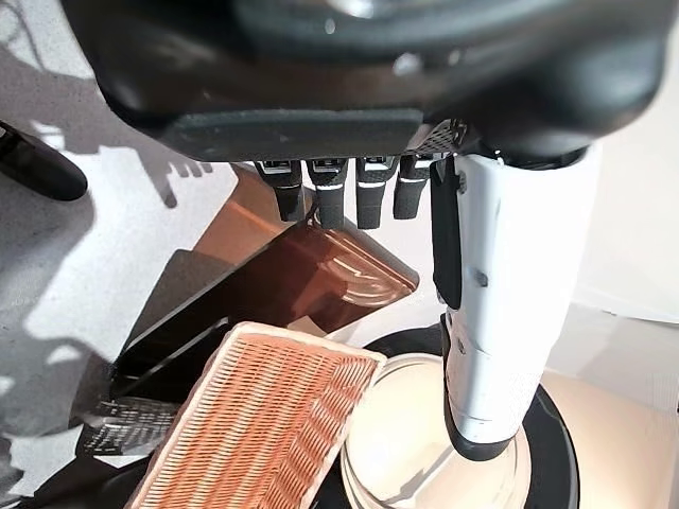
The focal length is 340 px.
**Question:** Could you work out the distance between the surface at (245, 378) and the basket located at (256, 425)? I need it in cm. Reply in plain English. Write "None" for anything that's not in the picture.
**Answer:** The distance of the surface at (245, 378) from the basket located at (256, 425) is about 9.5 cm.

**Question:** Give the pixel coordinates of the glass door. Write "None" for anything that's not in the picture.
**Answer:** None

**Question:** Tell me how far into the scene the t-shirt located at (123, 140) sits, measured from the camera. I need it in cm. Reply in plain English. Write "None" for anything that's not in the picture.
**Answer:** None

